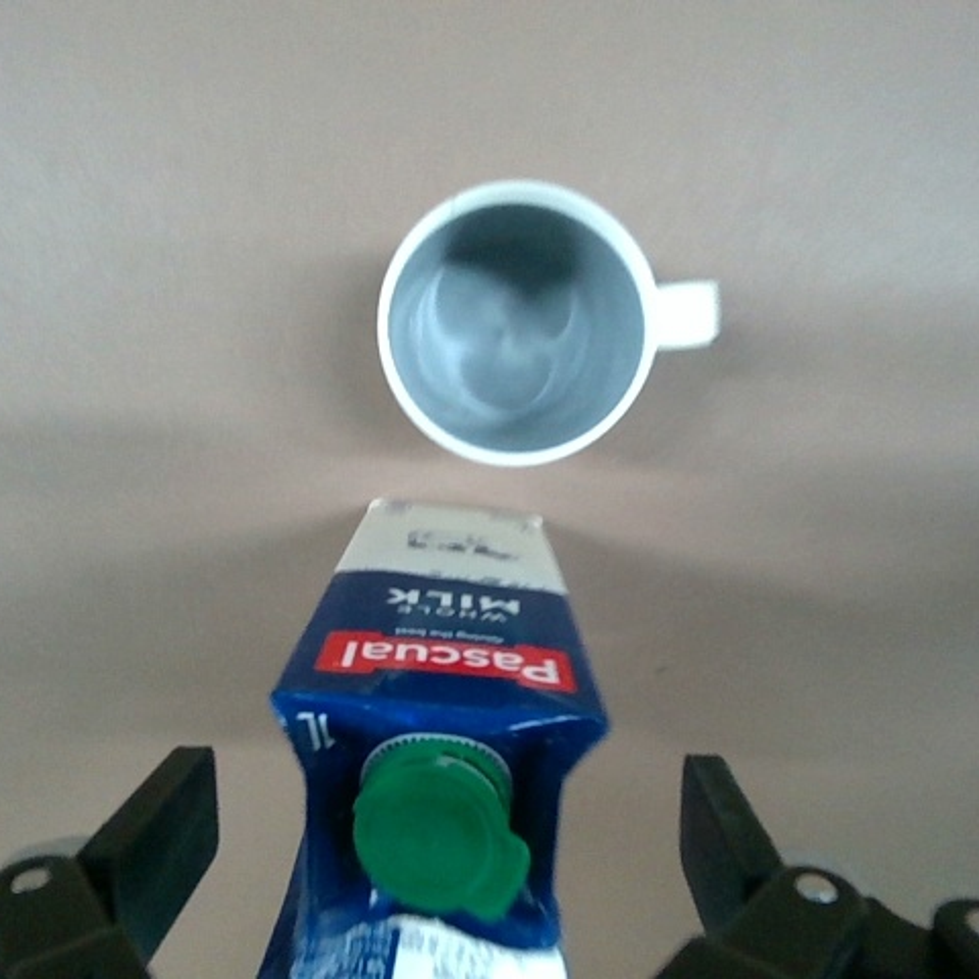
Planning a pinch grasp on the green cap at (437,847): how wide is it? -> I'd put it at 29 millimetres.
